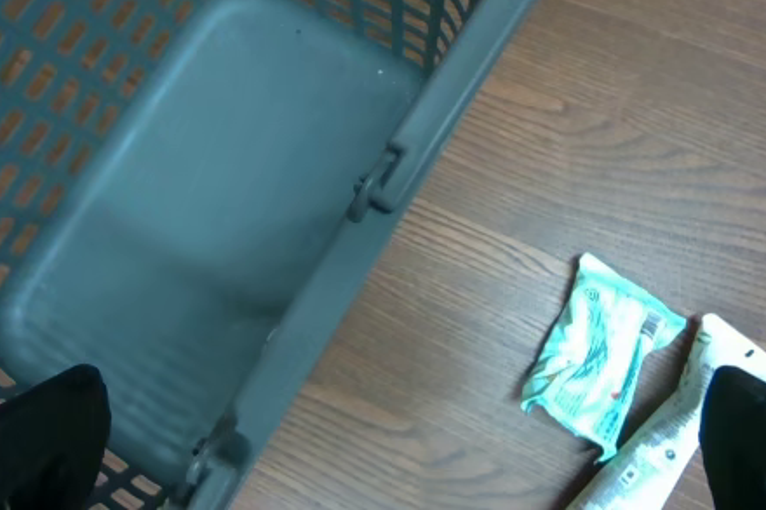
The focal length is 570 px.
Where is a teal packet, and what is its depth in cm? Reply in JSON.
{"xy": [613, 324], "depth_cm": 40.5}
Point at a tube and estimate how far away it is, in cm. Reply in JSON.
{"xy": [638, 477], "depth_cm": 37.3}
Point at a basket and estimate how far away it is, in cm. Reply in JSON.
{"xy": [161, 68], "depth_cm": 46.7}
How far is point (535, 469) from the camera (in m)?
0.416
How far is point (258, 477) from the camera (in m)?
0.431
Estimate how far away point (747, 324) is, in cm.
42.4
